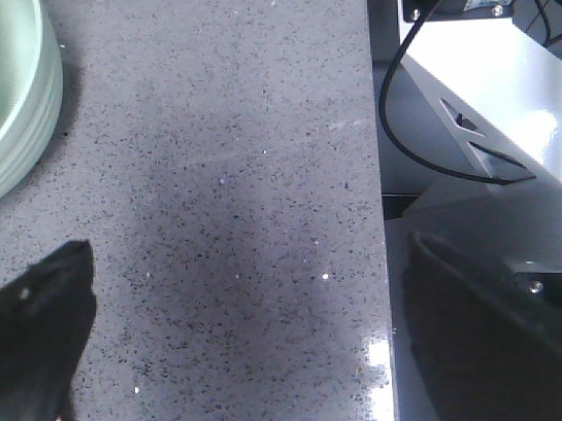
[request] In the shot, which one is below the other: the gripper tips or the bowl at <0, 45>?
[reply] the gripper tips
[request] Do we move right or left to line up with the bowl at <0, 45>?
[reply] left
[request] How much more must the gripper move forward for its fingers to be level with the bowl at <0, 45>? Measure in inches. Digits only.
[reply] 10.5
